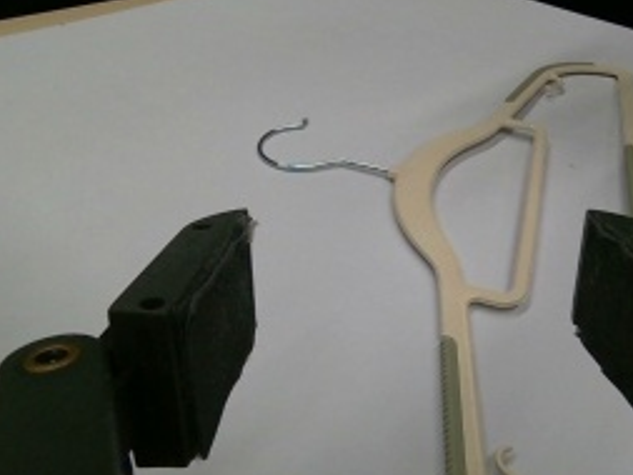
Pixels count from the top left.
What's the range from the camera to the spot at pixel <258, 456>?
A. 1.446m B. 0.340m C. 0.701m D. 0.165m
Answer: D.
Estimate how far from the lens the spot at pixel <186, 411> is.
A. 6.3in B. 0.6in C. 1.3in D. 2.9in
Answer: D.
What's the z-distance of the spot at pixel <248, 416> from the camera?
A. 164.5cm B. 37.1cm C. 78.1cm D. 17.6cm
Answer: D.
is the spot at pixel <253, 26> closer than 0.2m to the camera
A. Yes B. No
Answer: B.
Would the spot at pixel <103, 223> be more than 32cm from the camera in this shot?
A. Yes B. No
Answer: B.
